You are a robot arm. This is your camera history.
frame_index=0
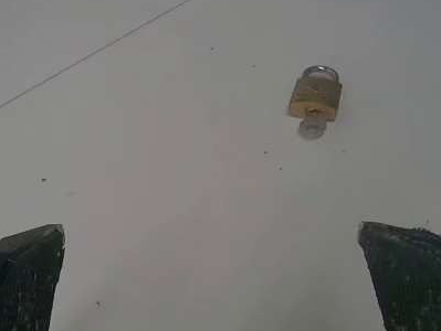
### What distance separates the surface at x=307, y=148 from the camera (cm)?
The surface at x=307, y=148 sits about 21.2 centimeters away.

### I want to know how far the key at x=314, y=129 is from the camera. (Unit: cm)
It's 22.2 centimeters away.

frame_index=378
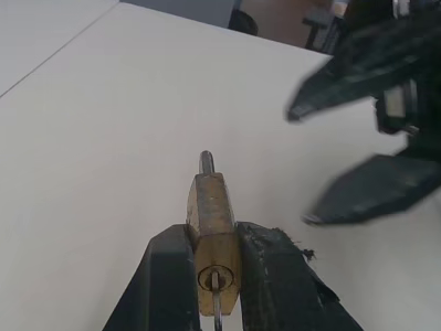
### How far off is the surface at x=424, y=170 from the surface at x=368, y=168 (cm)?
roughly 1.9 centimeters

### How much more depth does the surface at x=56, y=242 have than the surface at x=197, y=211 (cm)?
13.3 centimeters, approximately.

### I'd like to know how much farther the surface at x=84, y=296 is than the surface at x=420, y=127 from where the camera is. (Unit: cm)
About 3.7 centimeters.

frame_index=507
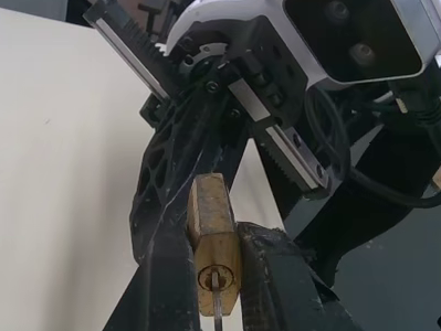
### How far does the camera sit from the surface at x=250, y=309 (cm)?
Its depth is about 8.3 centimeters.

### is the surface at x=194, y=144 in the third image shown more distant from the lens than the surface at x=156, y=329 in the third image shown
Yes.

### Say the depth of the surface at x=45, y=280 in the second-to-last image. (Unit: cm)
The depth is 21.3 centimeters.

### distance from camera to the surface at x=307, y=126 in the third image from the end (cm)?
22.4 centimeters or so.

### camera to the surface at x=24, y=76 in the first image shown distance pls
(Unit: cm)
Roughly 27.1 centimeters from the viewpoint.

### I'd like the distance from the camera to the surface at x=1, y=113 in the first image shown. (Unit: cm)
24.4 centimeters, roughly.

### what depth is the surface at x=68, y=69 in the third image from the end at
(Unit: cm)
About 27.4 centimeters.

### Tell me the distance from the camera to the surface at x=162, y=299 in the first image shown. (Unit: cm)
15.2 centimeters or so.

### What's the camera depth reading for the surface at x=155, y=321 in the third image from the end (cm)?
About 14.5 centimeters from the camera.

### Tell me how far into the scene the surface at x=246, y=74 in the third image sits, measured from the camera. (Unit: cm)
15.6 centimeters from the camera.

